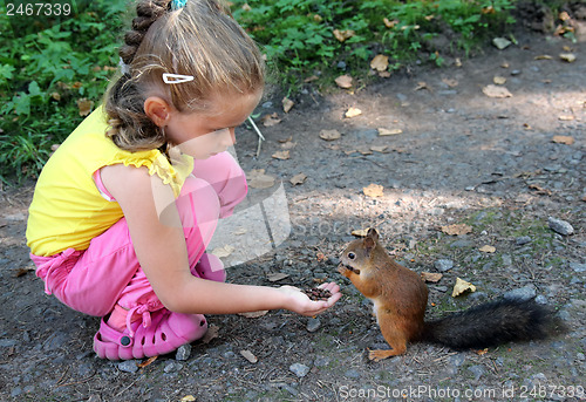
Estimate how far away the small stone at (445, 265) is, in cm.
211.5
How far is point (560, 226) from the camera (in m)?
2.197
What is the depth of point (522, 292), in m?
1.896
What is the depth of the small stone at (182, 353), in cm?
176.3
